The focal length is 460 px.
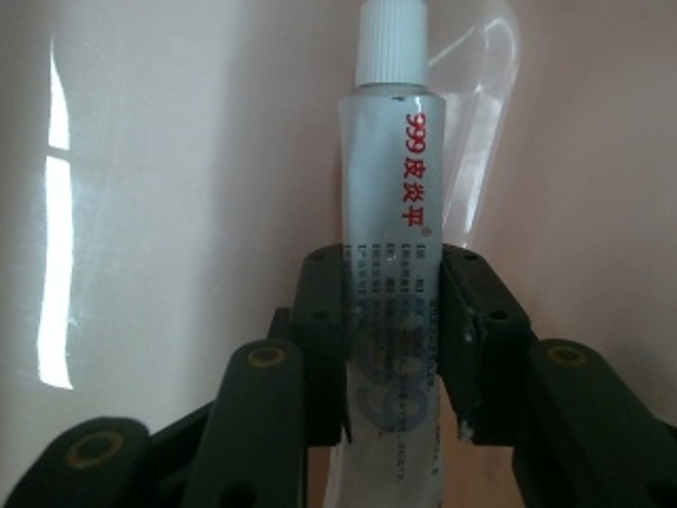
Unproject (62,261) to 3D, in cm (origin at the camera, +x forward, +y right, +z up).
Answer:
(11.7, -7.0, -0.2)

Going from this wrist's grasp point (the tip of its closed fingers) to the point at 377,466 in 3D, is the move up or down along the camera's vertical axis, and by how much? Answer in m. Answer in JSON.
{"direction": "down", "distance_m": 0.037}

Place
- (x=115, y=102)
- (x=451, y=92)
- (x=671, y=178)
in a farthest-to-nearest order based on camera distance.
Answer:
(x=451, y=92), (x=115, y=102), (x=671, y=178)

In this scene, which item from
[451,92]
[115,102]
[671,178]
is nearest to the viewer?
[671,178]

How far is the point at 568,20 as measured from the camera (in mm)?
126

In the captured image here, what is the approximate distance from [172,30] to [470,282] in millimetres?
95

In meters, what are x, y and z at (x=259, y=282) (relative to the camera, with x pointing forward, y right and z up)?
(0.133, -0.023, -0.008)

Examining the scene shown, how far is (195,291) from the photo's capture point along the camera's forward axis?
128 mm

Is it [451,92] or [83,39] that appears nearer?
[83,39]

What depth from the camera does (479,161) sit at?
5.70 inches

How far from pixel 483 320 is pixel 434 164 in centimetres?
3.6

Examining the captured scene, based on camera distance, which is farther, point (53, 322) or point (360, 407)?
point (53, 322)

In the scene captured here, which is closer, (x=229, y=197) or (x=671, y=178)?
(x=671, y=178)

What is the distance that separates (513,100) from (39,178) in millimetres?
133

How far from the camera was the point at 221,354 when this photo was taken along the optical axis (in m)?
0.133

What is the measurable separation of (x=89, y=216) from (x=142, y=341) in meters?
0.036

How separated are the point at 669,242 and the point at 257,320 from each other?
10.3 centimetres

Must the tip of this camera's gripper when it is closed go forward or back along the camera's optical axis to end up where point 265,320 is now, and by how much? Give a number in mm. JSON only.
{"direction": "forward", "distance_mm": 22}

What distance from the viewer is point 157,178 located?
0.120 metres

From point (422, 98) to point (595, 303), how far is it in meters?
0.064

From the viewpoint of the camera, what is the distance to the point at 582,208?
114 mm

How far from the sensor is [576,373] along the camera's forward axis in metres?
0.067

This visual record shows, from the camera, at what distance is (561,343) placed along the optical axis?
75 mm

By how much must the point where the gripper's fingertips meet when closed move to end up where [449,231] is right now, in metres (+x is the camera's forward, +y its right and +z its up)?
(0.034, 0.024, 0.015)

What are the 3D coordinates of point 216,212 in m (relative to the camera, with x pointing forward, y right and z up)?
(0.126, -0.033, 0.011)

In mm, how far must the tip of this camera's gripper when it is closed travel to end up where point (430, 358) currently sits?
25

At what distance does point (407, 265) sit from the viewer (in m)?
0.094
